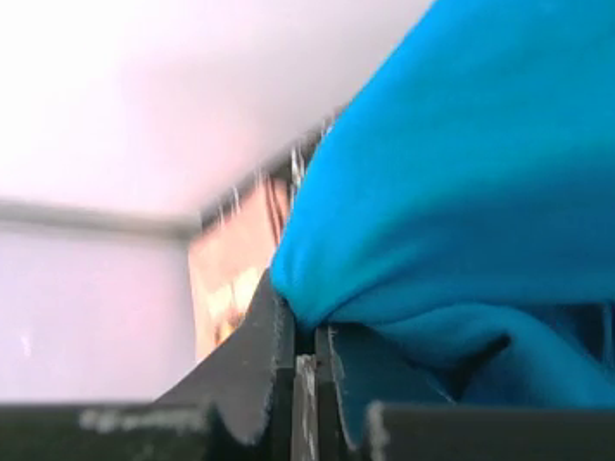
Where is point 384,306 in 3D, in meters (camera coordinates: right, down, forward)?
(0.013, 0.013, 0.113)

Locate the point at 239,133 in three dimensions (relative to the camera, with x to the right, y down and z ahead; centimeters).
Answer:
(-9.3, -13.3, 92.1)

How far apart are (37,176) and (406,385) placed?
94.5 centimetres

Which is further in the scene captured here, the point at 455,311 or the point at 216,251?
the point at 216,251

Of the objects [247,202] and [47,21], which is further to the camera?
[247,202]

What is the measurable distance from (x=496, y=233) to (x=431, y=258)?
0.63 inches

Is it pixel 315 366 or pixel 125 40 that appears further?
pixel 125 40

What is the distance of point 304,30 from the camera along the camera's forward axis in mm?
726

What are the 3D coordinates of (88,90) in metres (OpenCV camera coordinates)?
(-0.248, -0.159, 0.762)

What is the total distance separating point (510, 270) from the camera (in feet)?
0.419

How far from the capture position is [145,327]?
107.1cm

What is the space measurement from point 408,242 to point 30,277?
3.174ft

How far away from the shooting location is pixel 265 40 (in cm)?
73.1

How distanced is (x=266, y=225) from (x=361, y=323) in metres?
0.855

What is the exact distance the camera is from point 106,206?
3.537 feet

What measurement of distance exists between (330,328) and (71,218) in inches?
39.89

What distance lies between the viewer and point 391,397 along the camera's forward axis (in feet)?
0.262

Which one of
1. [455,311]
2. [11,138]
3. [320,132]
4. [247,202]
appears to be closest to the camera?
[455,311]

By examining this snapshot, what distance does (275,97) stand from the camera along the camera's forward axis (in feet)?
2.777

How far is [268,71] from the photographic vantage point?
78.8 cm

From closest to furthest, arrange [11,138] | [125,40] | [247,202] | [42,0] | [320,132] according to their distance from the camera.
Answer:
[42,0] < [125,40] < [11,138] < [320,132] < [247,202]

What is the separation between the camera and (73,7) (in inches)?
24.80

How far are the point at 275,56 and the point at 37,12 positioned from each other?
10.11 inches
